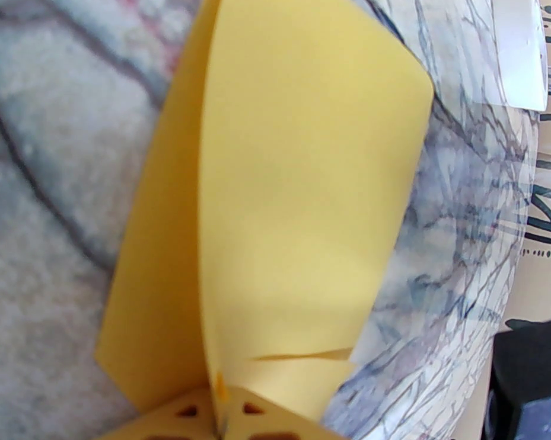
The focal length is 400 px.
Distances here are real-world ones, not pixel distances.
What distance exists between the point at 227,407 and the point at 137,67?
0.233 feet

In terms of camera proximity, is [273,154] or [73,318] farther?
[273,154]

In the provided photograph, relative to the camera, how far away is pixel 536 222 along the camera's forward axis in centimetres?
57.3

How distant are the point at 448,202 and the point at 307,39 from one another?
131 mm

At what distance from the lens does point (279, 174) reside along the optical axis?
0.091 m

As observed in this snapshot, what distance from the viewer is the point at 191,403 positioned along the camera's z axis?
0.259 feet

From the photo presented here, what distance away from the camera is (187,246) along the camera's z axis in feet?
0.253

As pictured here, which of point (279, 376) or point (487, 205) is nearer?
point (279, 376)

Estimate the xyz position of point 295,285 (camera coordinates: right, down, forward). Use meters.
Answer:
(0.006, 0.017, 0.105)

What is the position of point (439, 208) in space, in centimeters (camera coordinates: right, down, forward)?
(7.9, -0.5, 17.8)

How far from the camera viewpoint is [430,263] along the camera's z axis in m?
0.185

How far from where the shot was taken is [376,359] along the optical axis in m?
0.165

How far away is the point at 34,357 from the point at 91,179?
35mm

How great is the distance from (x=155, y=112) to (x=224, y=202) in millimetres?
24

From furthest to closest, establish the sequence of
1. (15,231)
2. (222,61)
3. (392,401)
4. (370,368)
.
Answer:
(392,401), (370,368), (222,61), (15,231)

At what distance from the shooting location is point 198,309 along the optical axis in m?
0.082

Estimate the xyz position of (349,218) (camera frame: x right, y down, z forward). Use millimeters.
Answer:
(22, 0, 117)

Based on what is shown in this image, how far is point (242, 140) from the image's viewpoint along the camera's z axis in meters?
0.081

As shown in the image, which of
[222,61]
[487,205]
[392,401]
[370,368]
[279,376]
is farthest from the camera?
[487,205]

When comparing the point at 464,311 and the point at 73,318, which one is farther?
the point at 464,311

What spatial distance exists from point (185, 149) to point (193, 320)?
0.036 meters

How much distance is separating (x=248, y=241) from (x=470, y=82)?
177mm

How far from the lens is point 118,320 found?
70mm
